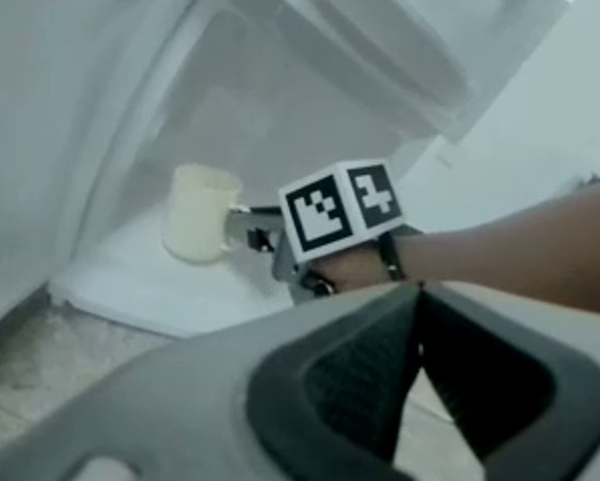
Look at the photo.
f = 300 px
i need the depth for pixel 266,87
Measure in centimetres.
It's roughly 26 cm from the lens.
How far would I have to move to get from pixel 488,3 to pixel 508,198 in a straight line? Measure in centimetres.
Approximately 101 cm.
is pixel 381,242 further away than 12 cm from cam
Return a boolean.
true
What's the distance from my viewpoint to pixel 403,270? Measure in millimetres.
Looks like 275 mm.
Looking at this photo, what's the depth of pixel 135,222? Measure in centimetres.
Roughly 40 cm.
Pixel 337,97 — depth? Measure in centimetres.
I'd estimate 25 cm.
